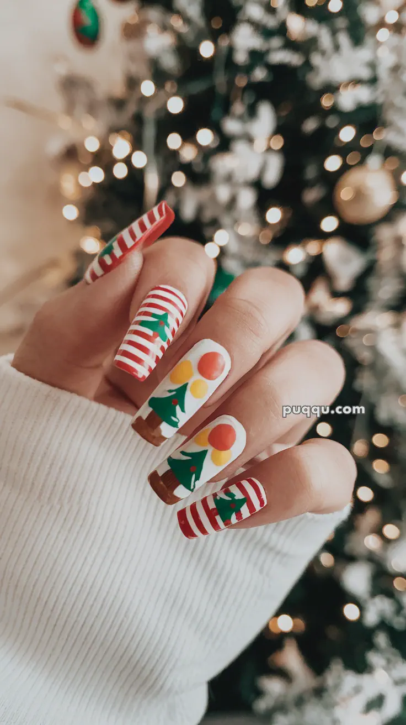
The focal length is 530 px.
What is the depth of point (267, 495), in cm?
37.0
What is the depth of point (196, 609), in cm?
41.3
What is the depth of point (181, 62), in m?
0.608
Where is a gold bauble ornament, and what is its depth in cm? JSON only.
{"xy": [364, 194], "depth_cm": 53.7}
